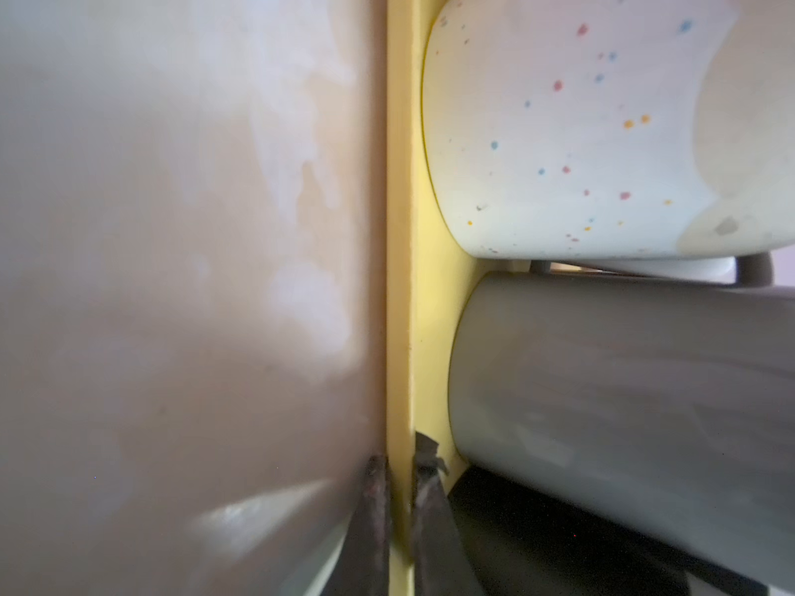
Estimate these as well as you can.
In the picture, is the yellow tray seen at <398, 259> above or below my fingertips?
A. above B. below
A
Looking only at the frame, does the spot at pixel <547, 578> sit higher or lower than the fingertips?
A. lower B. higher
A
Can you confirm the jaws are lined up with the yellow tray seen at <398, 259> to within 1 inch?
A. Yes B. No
B
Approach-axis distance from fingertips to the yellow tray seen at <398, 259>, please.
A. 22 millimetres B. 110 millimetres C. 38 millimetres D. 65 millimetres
A
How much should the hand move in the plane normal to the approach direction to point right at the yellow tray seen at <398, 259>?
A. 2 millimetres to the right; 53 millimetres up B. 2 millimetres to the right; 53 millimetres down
A
